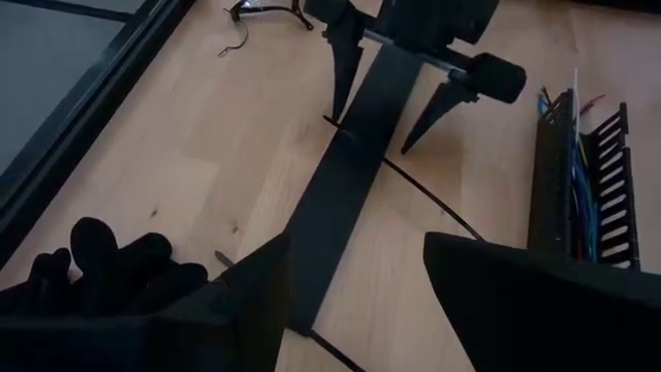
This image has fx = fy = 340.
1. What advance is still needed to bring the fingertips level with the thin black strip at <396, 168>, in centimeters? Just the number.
19.4
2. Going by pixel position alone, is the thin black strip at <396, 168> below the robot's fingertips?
no
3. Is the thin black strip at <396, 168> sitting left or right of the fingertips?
right
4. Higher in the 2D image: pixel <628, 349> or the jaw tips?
the jaw tips
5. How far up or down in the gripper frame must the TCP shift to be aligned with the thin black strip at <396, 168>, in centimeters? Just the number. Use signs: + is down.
3.1
